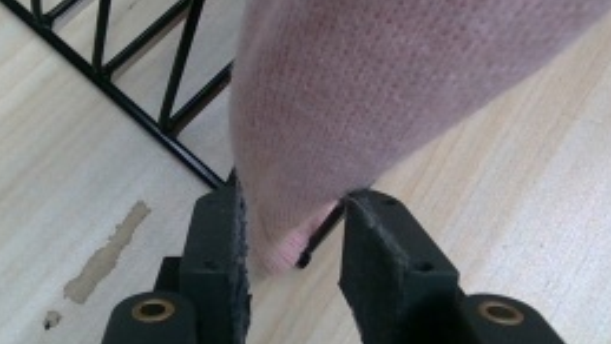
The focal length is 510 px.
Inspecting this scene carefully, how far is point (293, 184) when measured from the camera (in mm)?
90

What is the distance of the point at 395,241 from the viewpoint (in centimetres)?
8.3

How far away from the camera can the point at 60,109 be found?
0.18 metres

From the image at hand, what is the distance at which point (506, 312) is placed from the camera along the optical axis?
0.243ft

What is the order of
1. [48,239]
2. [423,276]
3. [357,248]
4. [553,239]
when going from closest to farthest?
[423,276] → [357,248] → [48,239] → [553,239]

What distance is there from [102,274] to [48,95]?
0.07 meters

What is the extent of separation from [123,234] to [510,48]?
0.431ft

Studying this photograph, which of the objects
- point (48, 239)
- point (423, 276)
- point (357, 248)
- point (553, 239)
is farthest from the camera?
point (553, 239)

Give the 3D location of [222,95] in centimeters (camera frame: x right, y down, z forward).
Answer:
(-3.1, -2.8, 18.6)

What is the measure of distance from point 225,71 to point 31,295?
0.332ft

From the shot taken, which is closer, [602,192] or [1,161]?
[1,161]

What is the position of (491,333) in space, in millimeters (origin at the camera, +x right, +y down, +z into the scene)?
(24, 21, 68)

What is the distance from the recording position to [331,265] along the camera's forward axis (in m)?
0.17

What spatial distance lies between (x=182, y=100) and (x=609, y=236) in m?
0.15

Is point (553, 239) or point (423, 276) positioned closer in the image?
point (423, 276)

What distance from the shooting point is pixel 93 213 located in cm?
16.5

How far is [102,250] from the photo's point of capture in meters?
0.16

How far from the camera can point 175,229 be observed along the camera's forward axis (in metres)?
0.17

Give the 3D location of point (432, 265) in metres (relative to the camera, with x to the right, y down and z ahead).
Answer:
(0.018, 0.014, 0.077)

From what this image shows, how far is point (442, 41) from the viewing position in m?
0.07

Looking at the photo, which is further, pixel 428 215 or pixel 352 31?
pixel 428 215

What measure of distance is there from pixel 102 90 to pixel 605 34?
7.52 inches

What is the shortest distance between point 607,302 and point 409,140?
0.13 meters
